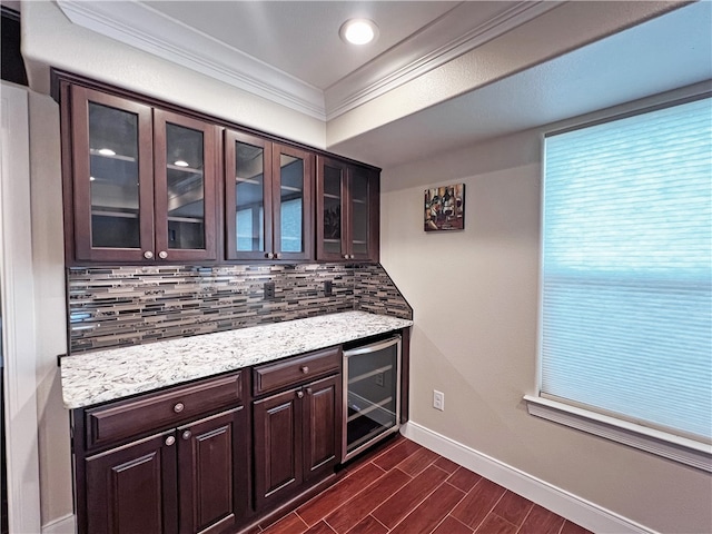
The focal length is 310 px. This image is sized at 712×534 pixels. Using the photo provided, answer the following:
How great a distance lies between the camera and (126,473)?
1220 mm

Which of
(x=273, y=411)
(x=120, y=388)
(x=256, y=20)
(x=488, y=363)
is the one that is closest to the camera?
(x=120, y=388)

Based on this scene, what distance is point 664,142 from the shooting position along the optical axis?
4.70 feet

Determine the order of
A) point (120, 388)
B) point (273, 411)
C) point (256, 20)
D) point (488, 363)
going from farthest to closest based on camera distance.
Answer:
point (488, 363) > point (273, 411) > point (256, 20) > point (120, 388)

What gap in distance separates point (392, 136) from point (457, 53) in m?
0.59

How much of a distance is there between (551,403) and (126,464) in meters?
2.10

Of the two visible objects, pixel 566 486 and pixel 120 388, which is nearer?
pixel 120 388

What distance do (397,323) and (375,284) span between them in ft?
1.61

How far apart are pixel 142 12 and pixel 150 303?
141 centimetres

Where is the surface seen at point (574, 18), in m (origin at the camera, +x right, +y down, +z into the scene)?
(0.80, -0.91, 1.12)

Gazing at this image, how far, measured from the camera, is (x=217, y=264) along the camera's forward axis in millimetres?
1752

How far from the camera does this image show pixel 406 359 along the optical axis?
97.7 inches

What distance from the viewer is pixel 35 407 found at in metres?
1.47

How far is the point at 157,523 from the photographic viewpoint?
1.29m

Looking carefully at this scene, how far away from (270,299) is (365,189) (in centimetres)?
118

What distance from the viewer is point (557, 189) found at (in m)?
1.75

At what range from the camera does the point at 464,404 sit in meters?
2.16

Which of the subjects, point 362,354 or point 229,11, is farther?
point 362,354

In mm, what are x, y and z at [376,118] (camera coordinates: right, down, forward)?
(121, -876, 1810)

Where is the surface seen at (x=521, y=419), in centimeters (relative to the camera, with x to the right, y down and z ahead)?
(102, 94, 189)

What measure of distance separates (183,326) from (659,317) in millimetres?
2544

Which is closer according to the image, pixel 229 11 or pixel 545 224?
pixel 229 11

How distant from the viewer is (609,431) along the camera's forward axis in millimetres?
1574
